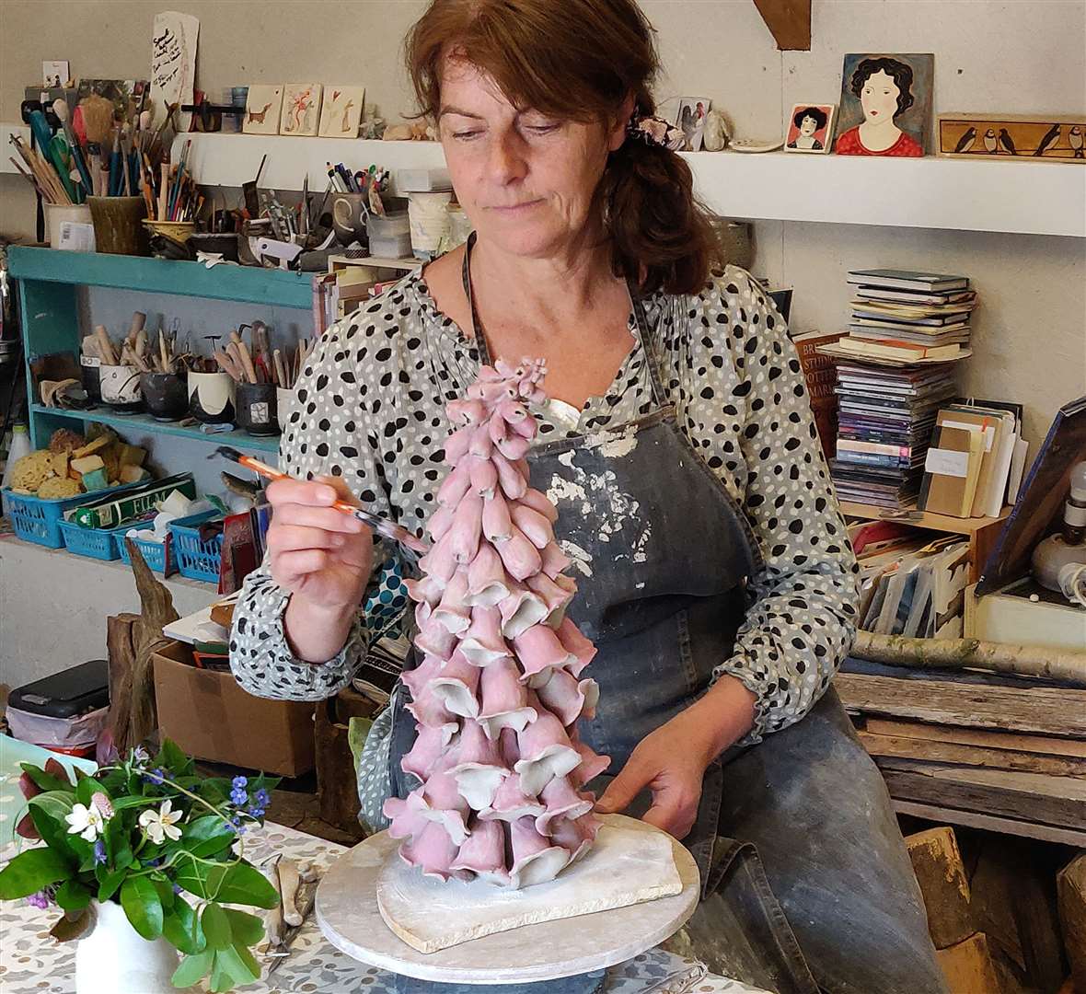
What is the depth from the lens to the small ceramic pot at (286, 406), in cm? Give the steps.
Edges: (280, 387), (282, 432)
Physical size parallel to the image plane: about 10.7 cm
Size in the image = sqrt((282 - 280)^2 + (432 - 387)^2) = 45 px
Focal length: about 1390 px
Depth = focal length * physical size / size in the image = 1390 * 10.7 / 45 = 330.5 cm
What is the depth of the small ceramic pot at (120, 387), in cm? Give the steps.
Edges: (120, 364), (120, 410)
Physical size parallel to the image plane: about 12.1 cm
Size in the image = 410 - 364 = 46 px
Depth = focal length * physical size / size in the image = 1390 * 12.1 / 46 = 365.6 cm
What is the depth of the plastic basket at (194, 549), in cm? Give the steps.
Edges: (213, 510), (213, 587)
Physical size parallel to the image plane: about 19.6 cm
Size in the image = 587 - 510 = 77 px
Depth = focal length * physical size / size in the image = 1390 * 19.6 / 77 = 353.8 cm
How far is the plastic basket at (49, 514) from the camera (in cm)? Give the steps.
Edges: (2, 491), (133, 487)
Physical size parallel to the image plane: about 36.1 cm
Size in the image = sqrt((133 - 2)^2 + (491 - 487)^2) = 131 px
Depth = focal length * physical size / size in the image = 1390 * 36.1 / 131 = 383.0 cm
